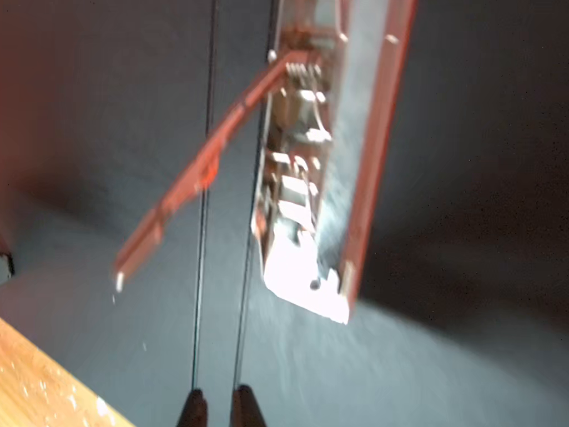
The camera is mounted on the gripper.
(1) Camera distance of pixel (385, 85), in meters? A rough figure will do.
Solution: From the lens, pixel (385, 85) is about 0.10 meters away.
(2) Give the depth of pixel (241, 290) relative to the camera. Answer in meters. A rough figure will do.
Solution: Pixel (241, 290) lies at roughly 0.13 meters from the camera.
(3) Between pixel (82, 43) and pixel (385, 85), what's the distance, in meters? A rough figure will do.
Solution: The straight-line distance between pixel (82, 43) and pixel (385, 85) is 0.12 meters.
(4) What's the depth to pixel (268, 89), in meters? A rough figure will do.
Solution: The distance from the camera to pixel (268, 89) is 0.11 meters.
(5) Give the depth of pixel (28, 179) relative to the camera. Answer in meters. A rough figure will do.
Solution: The depth of pixel (28, 179) is 0.18 meters.
